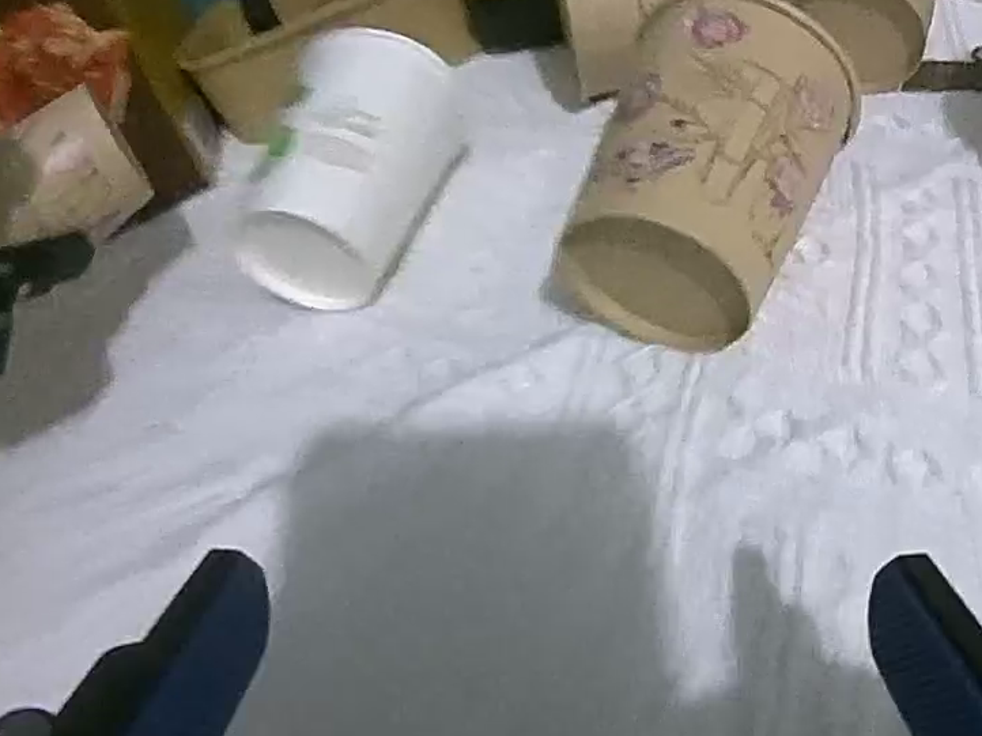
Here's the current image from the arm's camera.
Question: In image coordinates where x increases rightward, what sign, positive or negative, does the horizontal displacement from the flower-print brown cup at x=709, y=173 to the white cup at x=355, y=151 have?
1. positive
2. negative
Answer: 2.

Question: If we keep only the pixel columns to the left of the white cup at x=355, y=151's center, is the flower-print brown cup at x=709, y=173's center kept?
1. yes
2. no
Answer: 2.

